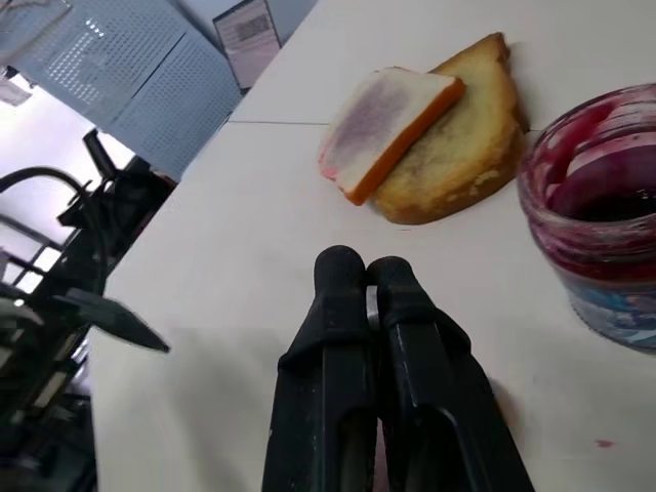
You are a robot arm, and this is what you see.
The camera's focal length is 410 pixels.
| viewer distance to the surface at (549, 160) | 135 mm |
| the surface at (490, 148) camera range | 234 mm |
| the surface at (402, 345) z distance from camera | 66 mm |
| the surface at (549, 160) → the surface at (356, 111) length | 230 mm |
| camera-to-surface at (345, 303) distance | 75 mm |
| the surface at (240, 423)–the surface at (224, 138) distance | 499 mm |
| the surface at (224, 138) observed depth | 657 mm |
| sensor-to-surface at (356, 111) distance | 342 mm |
